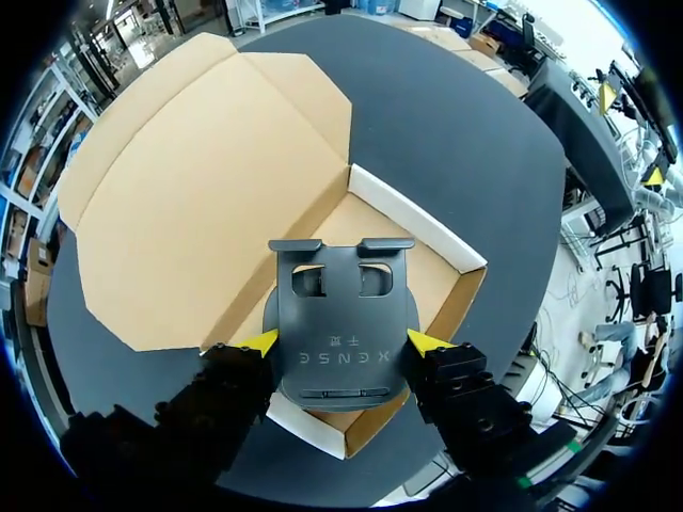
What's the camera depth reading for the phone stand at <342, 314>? 97 mm.
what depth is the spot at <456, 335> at 182 mm.
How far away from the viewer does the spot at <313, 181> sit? 160 mm.
